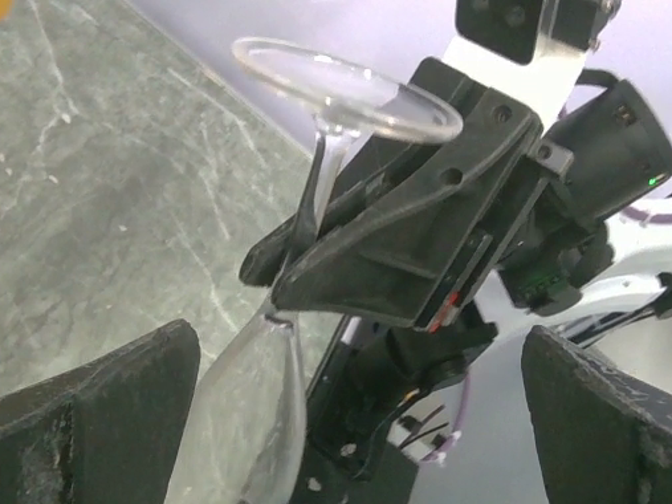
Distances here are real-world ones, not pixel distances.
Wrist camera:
(1) Please estimate how far the spot at pixel (114, 15) lies from the spot at pixel (408, 289). A rough figure will do. Tell me briefly.
Solution: 23 inches or so.
(2) I want to know how far the spot at pixel (611, 68) is from the camera. A rough figure will do. Answer in a sentence.
Solution: That's 23 inches.
(3) How far away does the spot at pixel (463, 433) sit from the point where this was shot? A rough figure will do. Answer in a sentence.
Solution: I'd estimate 23 inches.
